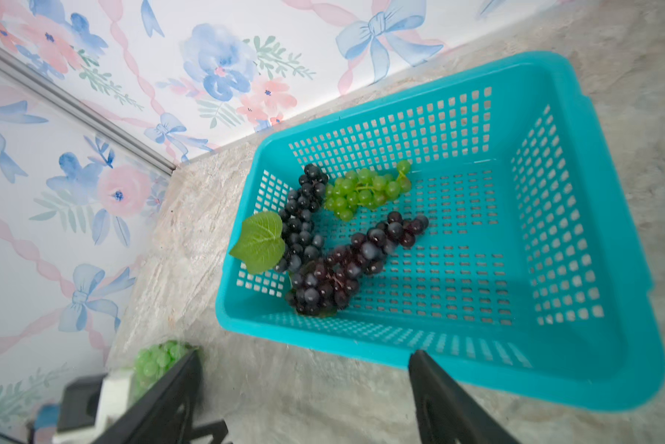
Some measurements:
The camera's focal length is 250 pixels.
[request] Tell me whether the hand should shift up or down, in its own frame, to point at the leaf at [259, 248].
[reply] Down.
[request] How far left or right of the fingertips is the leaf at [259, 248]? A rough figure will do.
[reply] Left 0.07 m.
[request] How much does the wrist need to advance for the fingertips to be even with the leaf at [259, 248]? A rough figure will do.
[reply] 0.19 m.
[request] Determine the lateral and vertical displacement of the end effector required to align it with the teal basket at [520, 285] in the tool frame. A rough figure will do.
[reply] Right 0.20 m, down 0.08 m.
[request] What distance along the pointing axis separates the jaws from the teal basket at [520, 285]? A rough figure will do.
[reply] 0.13 m.
